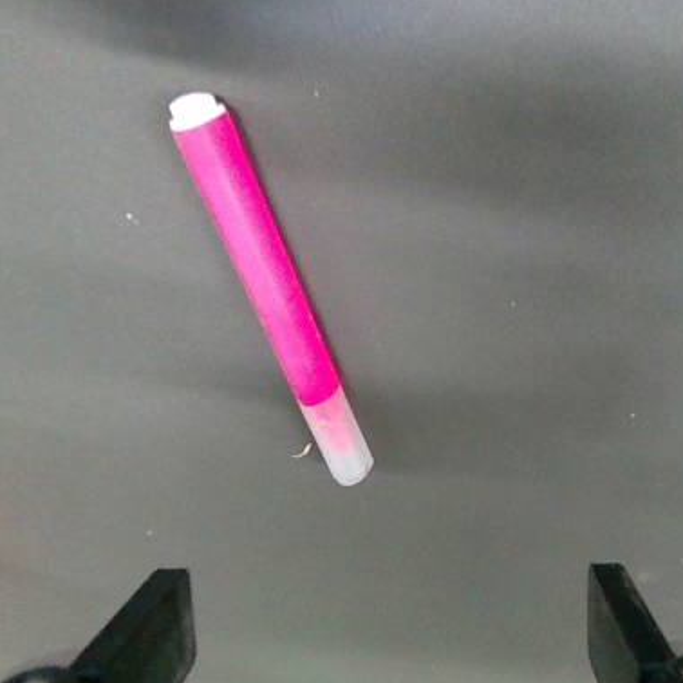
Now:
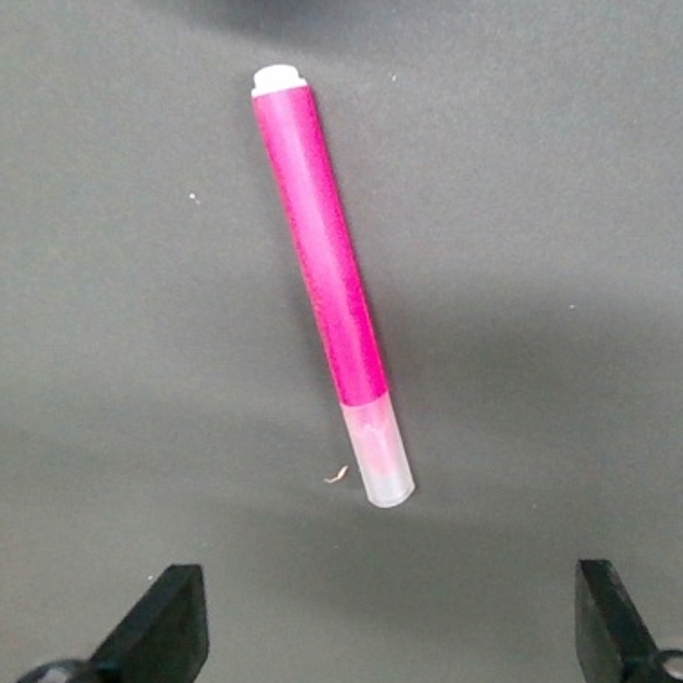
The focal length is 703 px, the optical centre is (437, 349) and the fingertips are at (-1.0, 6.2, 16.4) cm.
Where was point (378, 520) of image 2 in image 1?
[346, 492]
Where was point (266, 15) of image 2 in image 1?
[175, 34]
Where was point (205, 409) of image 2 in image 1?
[173, 400]
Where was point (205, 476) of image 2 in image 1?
[183, 455]
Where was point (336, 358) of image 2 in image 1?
[287, 365]
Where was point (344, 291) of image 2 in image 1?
[287, 308]
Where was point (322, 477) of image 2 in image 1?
[290, 454]
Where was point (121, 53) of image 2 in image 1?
[32, 77]
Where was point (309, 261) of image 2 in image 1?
[249, 282]
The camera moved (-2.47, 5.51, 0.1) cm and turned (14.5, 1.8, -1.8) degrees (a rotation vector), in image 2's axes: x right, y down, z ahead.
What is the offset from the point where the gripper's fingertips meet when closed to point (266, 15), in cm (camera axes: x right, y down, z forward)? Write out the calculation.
Match in image 1: (175, 34)
Lens distortion: small
Without the rotation = (175, 34) rotated by (-14.5, -1.8, 1.8) degrees = (177, 220)
Shift in y = 220 - 15 = 205 px
Pixels from centre = 220 - 349 = -129 px
Depth = (focal length · move down - pixels from centre · move ahead) / shift = (703 · 5.51 - (-129) · 0.1) / 205 = (3873.53 - (-12.9)) / 205 = 3886.43 / 205 = 19.0 cm
Right of the camera = (x - centre x) · depth / focal length = (266 - 437) · 19.0 / 703 = -4.6 cm
Down from the camera = (y - centre y) · depth / focal length = (15 - 349) · 19.0 / 703 = -9.0 cm
From the fingertips = (right, down, depth) - fingertips = (-4.6, -9.0, 19.0) - (-1.0, 6.2, 16.4) = (-3.6, -15.2, 2.6) cm
Would closing now pinch that exact spot? no
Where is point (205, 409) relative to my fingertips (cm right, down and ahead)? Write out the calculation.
Match in image 1: (173, 400)
Lens distortion: small
Without the rotation = (173, 400) rotated by (-14.5, -1.8, 1.8) degrees = (129, 579)
Shift in y = 579 - 409 = 170 px
Pixels from centre = 579 - 349 = 230 px
Depth = (focal length · move down - pixels from centre · move ahead) / shift = (703 · 5.51 - 230 · 0.1) / 170 = (3873.53 - 23) / 170 = 3850.53 / 170 = 22.7 cm
Right of the camera = (x - centre x) · depth / focal length = (205 - 437) · 22.7 / 703 = -7.5 cm
Down from the camera = (y - centre y) · depth / focal length = (409 - 349) · 22.7 / 703 = 1.9 cm
From the fingertips = (right, down, depth) - fingertips = (-7.5, 1.9, 22.7) - (-1.0, 6.2, 16.4) = (-6.5, -4.3, 6.3) cm
Would closing now pinch that exact spot? no
